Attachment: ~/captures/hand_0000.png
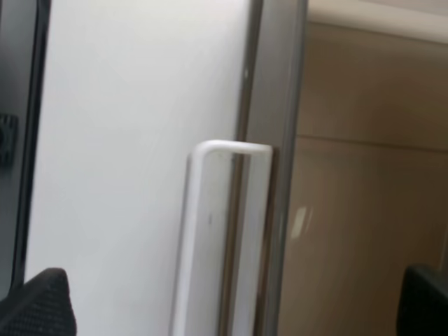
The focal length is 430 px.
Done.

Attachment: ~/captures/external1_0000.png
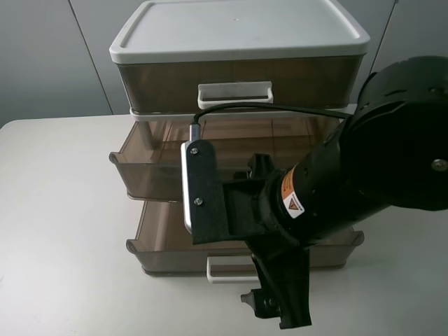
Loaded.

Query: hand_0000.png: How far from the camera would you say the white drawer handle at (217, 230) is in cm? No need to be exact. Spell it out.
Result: Twenty-five centimetres
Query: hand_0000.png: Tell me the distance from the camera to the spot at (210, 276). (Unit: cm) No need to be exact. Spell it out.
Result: Twenty-five centimetres
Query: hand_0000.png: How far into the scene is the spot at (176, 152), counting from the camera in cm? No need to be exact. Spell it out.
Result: Twenty-five centimetres
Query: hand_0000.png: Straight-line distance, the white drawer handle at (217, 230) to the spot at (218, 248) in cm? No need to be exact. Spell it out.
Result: One centimetre
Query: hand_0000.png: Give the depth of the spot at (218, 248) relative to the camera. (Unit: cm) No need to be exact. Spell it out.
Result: Twenty-five centimetres
